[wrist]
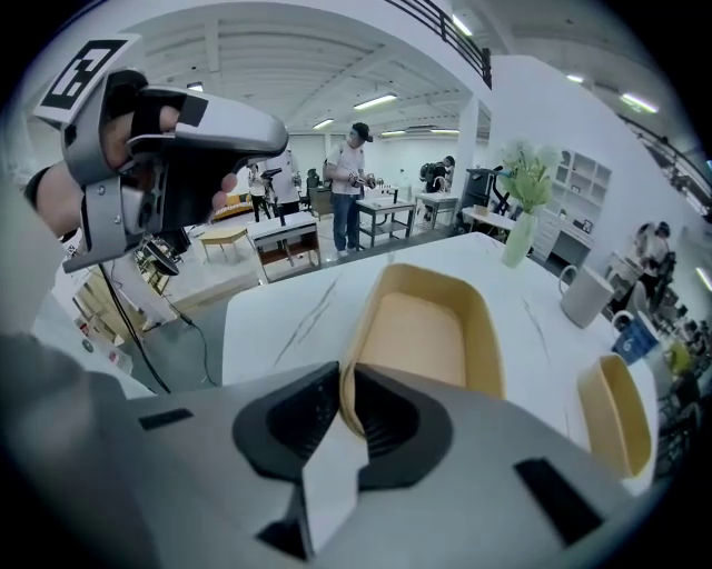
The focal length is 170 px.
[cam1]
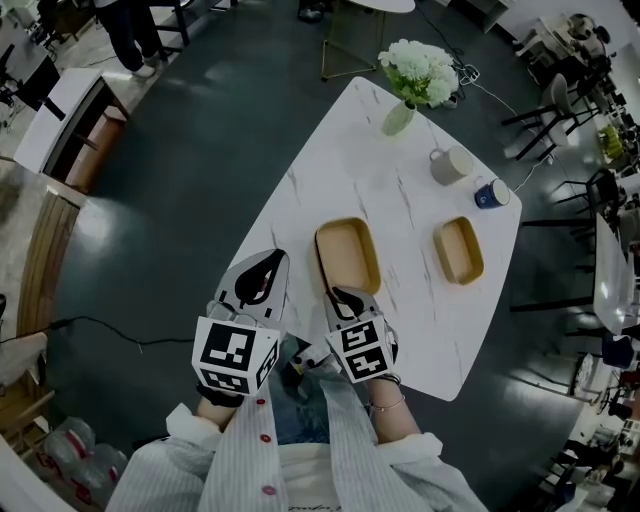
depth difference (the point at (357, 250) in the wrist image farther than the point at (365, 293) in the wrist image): 209.6 centimetres
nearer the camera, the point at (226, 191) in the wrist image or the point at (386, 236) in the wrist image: the point at (226, 191) in the wrist image
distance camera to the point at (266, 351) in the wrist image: 17.0 centimetres
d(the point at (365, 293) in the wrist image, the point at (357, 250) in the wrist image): 215.4 centimetres
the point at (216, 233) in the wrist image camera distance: 226.2 centimetres
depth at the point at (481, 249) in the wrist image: 35.8 centimetres
